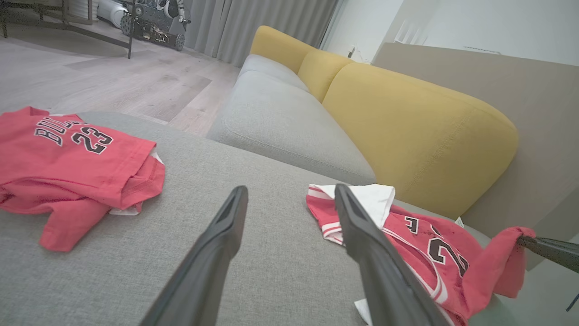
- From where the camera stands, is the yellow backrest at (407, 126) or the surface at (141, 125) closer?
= surface at (141, 125)
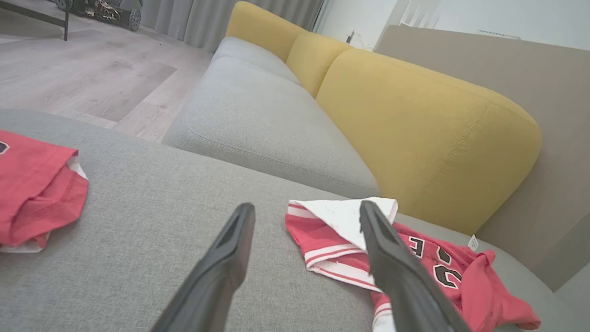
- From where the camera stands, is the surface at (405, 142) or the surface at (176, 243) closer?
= surface at (176, 243)
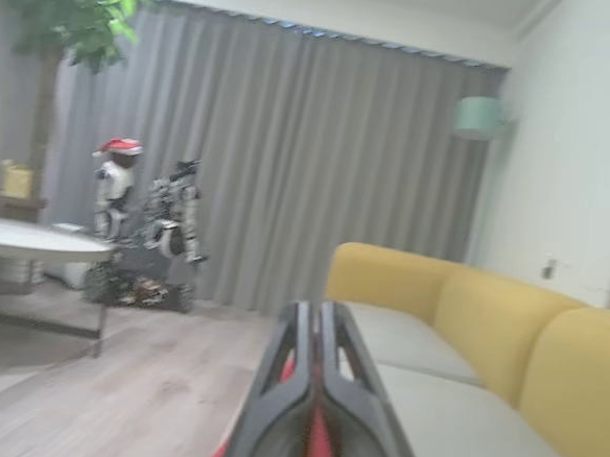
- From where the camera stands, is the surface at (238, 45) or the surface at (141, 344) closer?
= surface at (141, 344)
